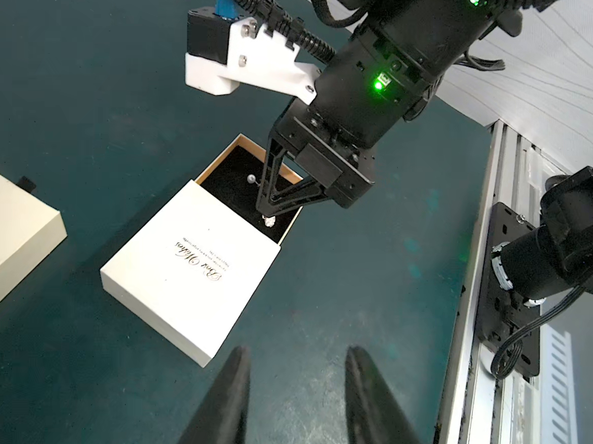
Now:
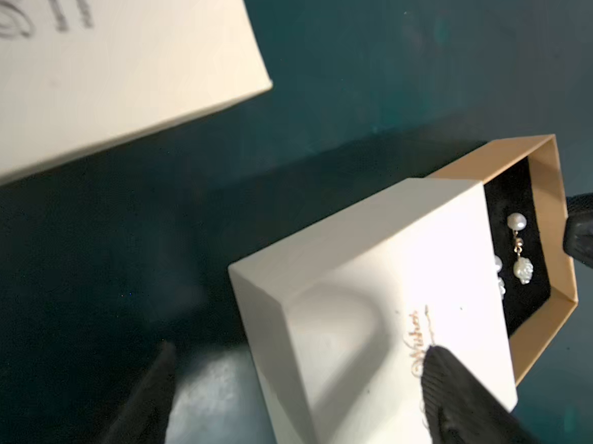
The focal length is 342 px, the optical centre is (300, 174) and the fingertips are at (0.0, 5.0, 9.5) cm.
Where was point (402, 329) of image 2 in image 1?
[174, 251]
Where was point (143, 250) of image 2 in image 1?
[59, 301]
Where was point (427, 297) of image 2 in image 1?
[182, 233]
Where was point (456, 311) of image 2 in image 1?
[207, 232]
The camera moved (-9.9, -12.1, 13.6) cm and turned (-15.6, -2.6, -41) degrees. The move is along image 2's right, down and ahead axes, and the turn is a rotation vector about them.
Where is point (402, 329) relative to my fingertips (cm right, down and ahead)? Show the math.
Same point in image 1: (174, 251)
Lens distortion: small
With the camera's turn undone = (174, 251) rotated by (15.6, 2.6, 41) degrees = (202, 69)
Shift in y = 69 - 329 = -260 px
Pixels from centre = 69 - 174 = -105 px
Depth = (focal length · move down - pixels from centre · move ahead) / shift = (342 · (-12.1) - (-105) · 13.6) / (-260) = (-4138.2 - (-1428)) / (-260) = -2710.2 / (-260) = 10.4 cm
Right of the camera ≈ 3.1 cm
Down from the camera ≈ 4.4 cm
From the fingertips = (right, down, depth) - fingertips = (3.1, 4.4, 10.4) - (0.0, 5.0, 9.5) = (3.1, -0.6, 0.9) cm
If I closed now, would that point be between the fingertips? maybe
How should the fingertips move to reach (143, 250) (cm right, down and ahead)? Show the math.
Same point in image 1: (59, 301)
Lens distortion: small
With the camera's turn undone = (59, 301) rotated by (15.6, 2.6, 41) degrees = (87, 33)
Shift in y = 33 - 250 = -217 px
Pixels from centre = 33 - 174 = -141 px
Depth = (focal length · move down - pixels from centre · move ahead) / shift = (342 · (-12.1) - (-141) · 13.6) / (-217) = (-4138.2 - (-1917.6)) / (-217) = -2220.6 / (-217) = 10.2 cm
Right of the camera = (x - centre x) · depth / focal length = (143 - 300) · 10.2 / 342 = -4.7 cm
Down from the camera = (y - centre y) · depth / focal length = (250 - 174) · 10.2 / 342 = 2.3 cm
From the fingertips = (right, down, depth) - fingertips = (-4.7, 2.3, 10.2) - (0.0, 5.0, 9.5) = (-4.7, -2.7, 0.7) cm
If I closed now, would that point be between the fingertips? no
